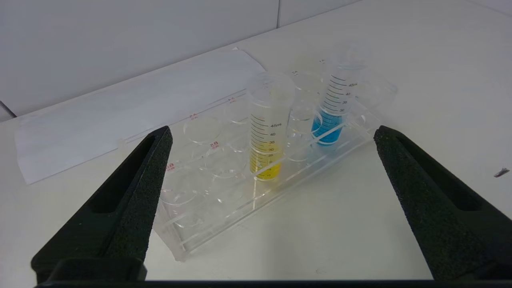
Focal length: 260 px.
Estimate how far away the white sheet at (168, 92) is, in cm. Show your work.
Physical span ≈ 30.9 cm
Edge pixels: (16, 154), (254, 59)
Apparent span = √((254 - 16)² + (154 - 59)²) = 256 px
Depth = focal length · physical span / apparent span = 260 · 30.9 / 256 = 31.4 cm
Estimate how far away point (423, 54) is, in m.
0.414
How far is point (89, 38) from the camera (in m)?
0.301
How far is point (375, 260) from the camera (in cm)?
21.7
